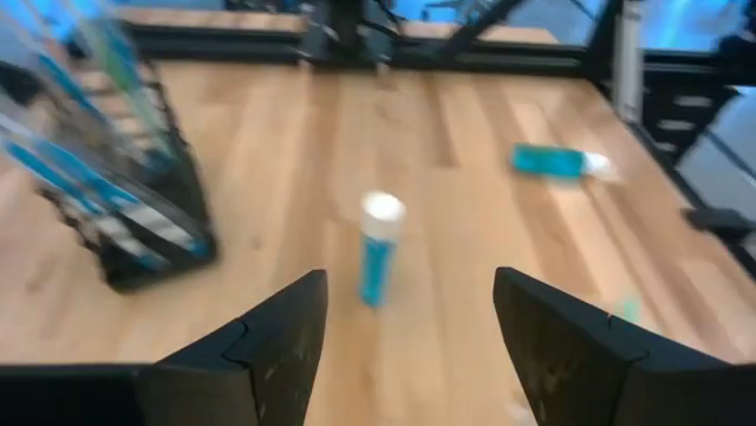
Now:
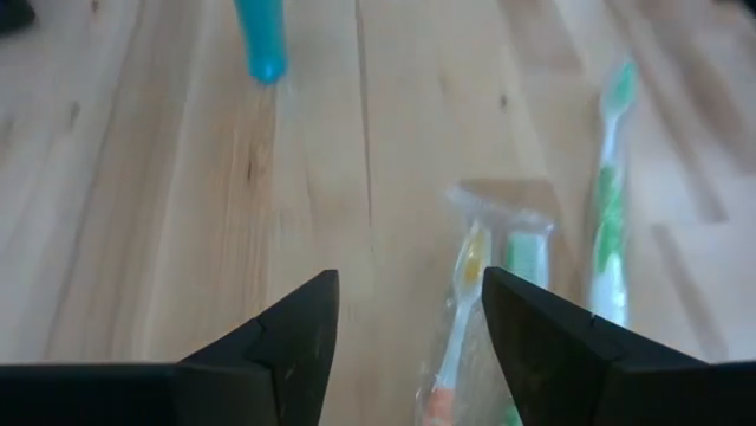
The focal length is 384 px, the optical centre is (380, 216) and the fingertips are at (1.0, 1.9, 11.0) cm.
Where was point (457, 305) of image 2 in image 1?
out of view
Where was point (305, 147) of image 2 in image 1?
[404, 364]
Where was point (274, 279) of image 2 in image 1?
out of view
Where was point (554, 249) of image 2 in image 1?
out of view
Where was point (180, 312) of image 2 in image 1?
out of view
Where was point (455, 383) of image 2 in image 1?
out of view
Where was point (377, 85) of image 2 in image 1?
[451, 312]
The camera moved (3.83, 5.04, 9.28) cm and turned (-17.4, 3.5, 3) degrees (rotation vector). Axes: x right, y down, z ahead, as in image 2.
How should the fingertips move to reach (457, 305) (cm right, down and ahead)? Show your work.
Match in image 1: out of view, so can't triangulate
Depth ~ 15.7 cm
Right of the camera = (x - centre x) * depth / focal length = (457 - 380) * 15.7 / 384 = 3.1 cm
Down from the camera = (y - centre y) * depth / focal length = (305 - 216) * 15.7 / 384 = 3.6 cm
From the fingertips = (right, down, depth) - fingertips = (3.1, 3.6, 15.7) - (1.0, 1.9, 11.0) = (2.1, 1.7, 4.7) cm
Between the fingers? no
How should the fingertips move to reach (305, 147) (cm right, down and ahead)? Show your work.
Match in image 1: (404, 364)
Lens distortion: small
Corrected for the turn = (404, 364) rotated by (17.4, -3.5, -3) degrees = (384, 240)
Parallax in y = 240 - 147 = 93 px
Pixels from centre = 240 - 216 = 24 px
Depth = (focal length * move down - pixels from centre * move ahead) / parallax = (384 * 5.04 - 24 * 9.28) / 93 = (1935.36 - 222.72) / 93 = 1712.64 / 93 = 18.4 cm
Right of the camera = (x - centre x) * depth / focal length = (305 - 380) * 18.4 / 384 = -3.6 cm
Down from the camera = (y - centre y) * depth / focal length = (147 - 216) * 18.4 / 384 = -3.3 cm
From the fingertips = (right, down, depth) - fingertips = (-3.6, -3.3, 18.4) - (1.0, 1.9, 11.0) = (-4.6, -5.2, 7.4) cm
Between the fingers? no
